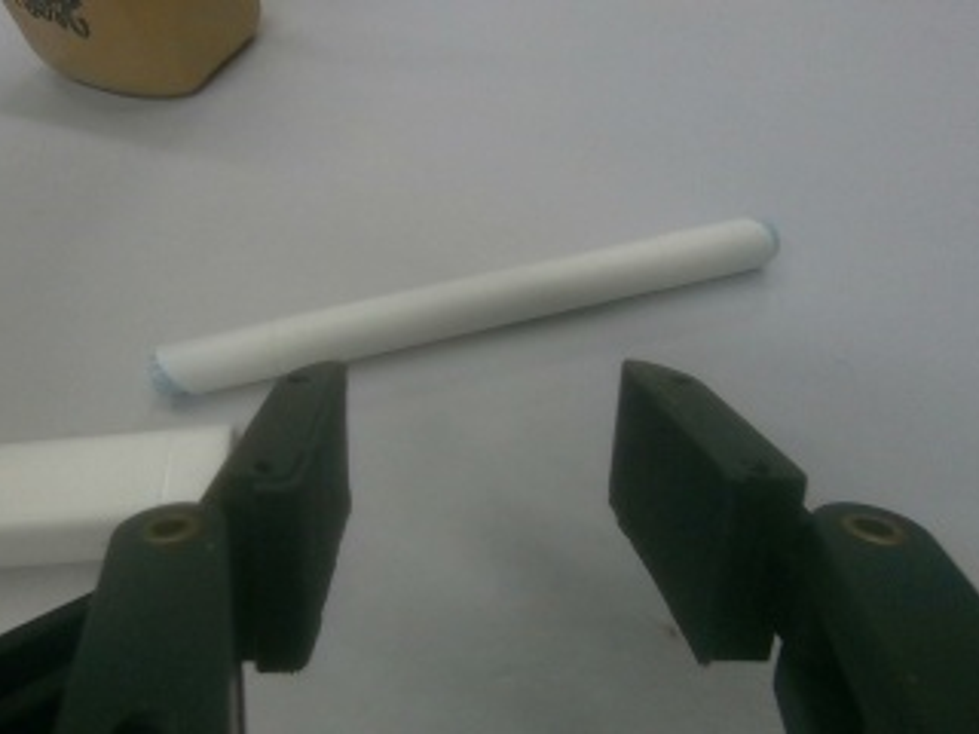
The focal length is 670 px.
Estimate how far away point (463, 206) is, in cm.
18.4
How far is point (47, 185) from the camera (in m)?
0.208
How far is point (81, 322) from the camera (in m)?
0.173
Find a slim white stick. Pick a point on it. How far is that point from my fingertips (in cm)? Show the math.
Where the fingertips would meet: at (477, 406), depth ~ 11.2 cm
Slim white stick: at (405, 319), depth ~ 15.0 cm
Forward = object depth - fingertip depth = 15.0 - 11.2 = 3.8 cm
Right of the fingertips ~ -1.3 cm
Down from the fingertips ~ -1.7 cm
Distance = sqrt(forward**2 + right**2 + down**2) = sqrt(3.8**2 + (-1.3)**2 + (-1.7)**2) = 4.4 cm
